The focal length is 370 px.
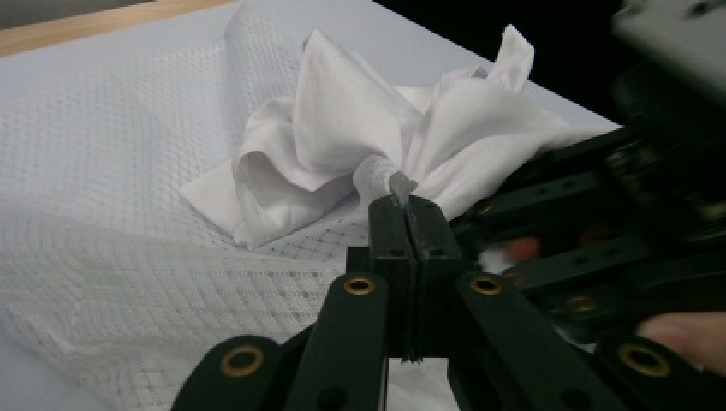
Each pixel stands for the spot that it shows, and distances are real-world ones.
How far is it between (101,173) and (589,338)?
26.5cm

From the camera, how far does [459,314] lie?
70 millimetres

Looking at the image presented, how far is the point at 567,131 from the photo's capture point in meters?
0.158

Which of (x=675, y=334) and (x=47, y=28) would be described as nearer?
(x=675, y=334)

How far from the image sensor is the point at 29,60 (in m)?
0.290

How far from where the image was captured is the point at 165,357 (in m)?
0.156

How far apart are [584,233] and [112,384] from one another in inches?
7.58

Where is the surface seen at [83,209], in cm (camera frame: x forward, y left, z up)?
(21.1, 16.1, -0.2)

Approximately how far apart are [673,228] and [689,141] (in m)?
0.022

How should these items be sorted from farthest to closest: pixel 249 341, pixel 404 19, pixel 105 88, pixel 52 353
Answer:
pixel 404 19 → pixel 105 88 → pixel 52 353 → pixel 249 341

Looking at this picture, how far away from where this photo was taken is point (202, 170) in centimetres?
24.4

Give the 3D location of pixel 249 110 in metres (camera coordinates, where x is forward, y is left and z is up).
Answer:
(0.285, 0.088, 0.073)

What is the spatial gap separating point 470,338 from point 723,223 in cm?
8.7

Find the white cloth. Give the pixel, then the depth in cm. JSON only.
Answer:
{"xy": [360, 129], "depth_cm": 16.2}

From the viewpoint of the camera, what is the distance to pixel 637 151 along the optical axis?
0.409 feet

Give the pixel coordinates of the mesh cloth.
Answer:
[129,257]

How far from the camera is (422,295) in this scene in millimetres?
79

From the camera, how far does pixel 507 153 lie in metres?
0.157

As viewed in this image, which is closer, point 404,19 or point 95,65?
point 95,65
